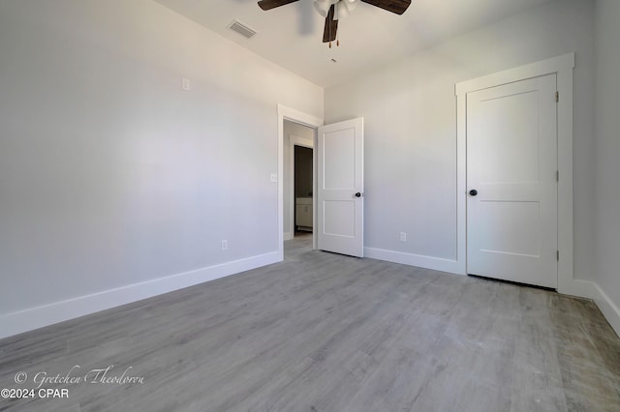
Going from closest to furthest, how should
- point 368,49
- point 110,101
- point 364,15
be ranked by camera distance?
point 110,101 < point 364,15 < point 368,49

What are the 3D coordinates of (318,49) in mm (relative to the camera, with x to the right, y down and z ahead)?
(102, -1946, 2994)

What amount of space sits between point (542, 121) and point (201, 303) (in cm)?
360

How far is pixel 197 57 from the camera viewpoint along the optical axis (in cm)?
256

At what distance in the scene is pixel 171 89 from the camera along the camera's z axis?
2.39m

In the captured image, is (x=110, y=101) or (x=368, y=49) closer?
(x=110, y=101)

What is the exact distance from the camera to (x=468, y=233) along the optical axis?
2.74m

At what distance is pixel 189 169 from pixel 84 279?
4.13 feet

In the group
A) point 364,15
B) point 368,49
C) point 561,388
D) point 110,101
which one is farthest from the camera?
point 368,49

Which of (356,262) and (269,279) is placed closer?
(269,279)

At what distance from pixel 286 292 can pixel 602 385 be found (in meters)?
2.00

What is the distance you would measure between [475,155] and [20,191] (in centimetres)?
402

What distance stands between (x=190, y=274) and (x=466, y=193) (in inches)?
125

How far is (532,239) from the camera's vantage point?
2395mm

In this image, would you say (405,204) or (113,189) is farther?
(405,204)

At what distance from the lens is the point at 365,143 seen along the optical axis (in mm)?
3645

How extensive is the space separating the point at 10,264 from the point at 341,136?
365 centimetres

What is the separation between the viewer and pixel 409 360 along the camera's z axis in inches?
53.1

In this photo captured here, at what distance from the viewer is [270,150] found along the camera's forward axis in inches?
131

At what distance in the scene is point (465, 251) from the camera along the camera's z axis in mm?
2766

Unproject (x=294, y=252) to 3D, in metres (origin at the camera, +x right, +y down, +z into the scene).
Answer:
(-0.26, 0.77, 3.96)

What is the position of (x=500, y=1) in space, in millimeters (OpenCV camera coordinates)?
(1788, -1925, 2262)

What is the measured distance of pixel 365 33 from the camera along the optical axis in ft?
8.79
